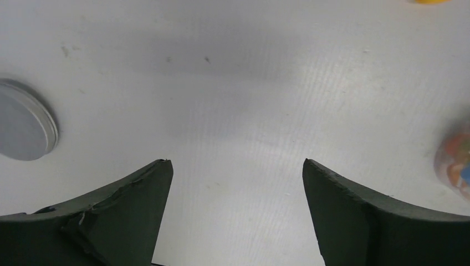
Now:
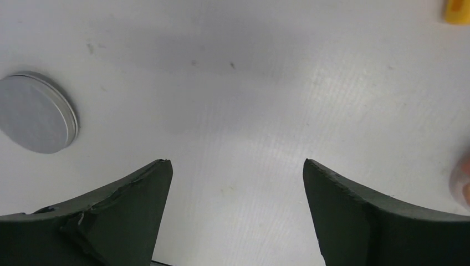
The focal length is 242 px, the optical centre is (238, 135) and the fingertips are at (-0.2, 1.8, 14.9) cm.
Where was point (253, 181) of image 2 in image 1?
[240, 176]
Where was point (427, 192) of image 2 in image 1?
[413, 175]
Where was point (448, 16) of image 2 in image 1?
out of view
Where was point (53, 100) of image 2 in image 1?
[26, 104]
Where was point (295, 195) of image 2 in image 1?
[282, 187]
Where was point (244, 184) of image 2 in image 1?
[232, 180]
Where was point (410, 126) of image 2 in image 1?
[392, 110]
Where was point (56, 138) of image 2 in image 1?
[37, 145]
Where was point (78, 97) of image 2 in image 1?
[55, 102]
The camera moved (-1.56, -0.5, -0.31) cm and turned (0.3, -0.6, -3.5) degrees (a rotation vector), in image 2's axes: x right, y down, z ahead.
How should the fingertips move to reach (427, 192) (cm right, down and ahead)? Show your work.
In image 1: (413, 175)
Lens distortion: small
Corrected for the turn = (413, 175) rotated by (-0.3, 0.6, 3.5) degrees = (414, 187)
Shift in x = 414 - 427 = -13 px
Pixels from centre = 414 - 238 = 176 px
Depth = (focal length * move right - pixels from centre * move ahead) / shift = (242 * (-1.56) - 176 * (-0.31)) / (-13) = (-377.52 - (-54.56)) / (-13) = -322.96 / (-13) = 24.8 cm
Right of the camera ~ 19.7 cm
Down from the camera ~ 5.9 cm
From the fingertips = (right, down, depth) - fingertips = (19.7, 5.9, 24.8) - (-0.2, 1.8, 14.9) = (19.9, 4.1, 9.9) cm
Between the fingers? no
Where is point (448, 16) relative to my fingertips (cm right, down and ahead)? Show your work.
In image 1: out of view, so can't triangulate
Depth by eye ~ 17.6 cm
Right of the camera ~ 15.6 cm
Down from the camera ~ -8.8 cm
From the fingertips = (right, down, depth) - fingertips = (15.6, -8.8, 17.6) - (-0.2, 1.8, 14.9) = (15.8, -10.6, 2.7) cm
Between the fingers? no
